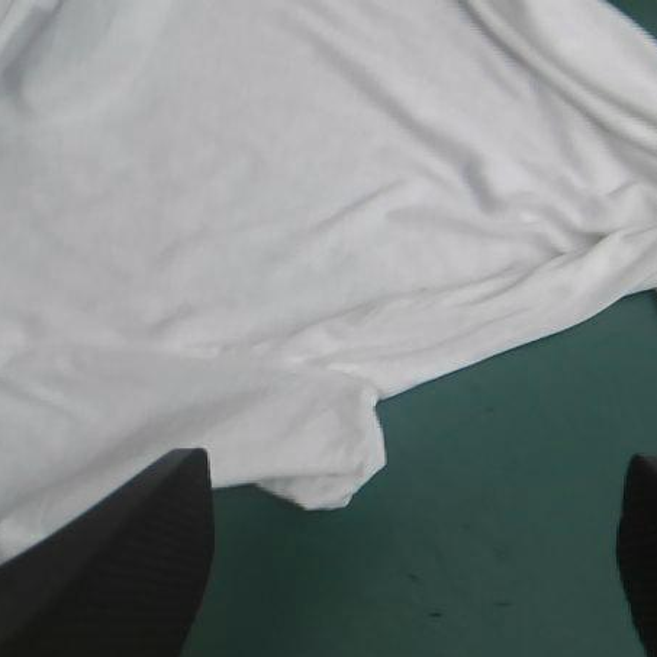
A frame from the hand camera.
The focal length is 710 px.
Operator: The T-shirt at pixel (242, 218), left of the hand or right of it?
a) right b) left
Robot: b) left
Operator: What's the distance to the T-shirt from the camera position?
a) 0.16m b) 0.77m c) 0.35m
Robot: c) 0.35m
